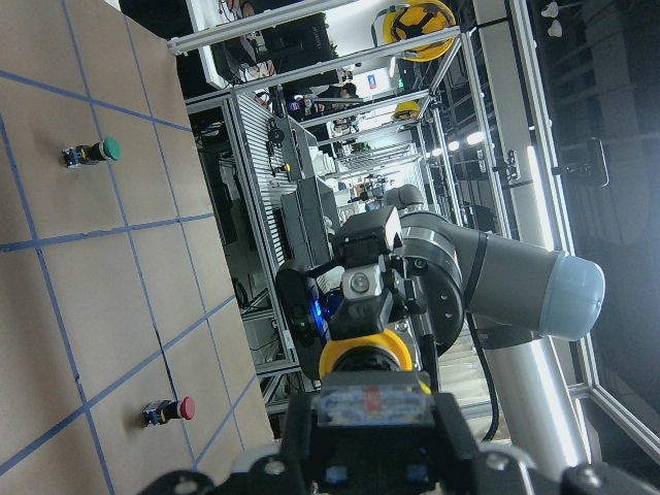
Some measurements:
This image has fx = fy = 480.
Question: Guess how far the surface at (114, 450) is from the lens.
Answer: 721 mm

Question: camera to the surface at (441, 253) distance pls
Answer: 321 mm

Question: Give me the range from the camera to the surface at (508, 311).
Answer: 411 mm

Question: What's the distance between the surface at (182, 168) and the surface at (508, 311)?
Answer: 994 mm

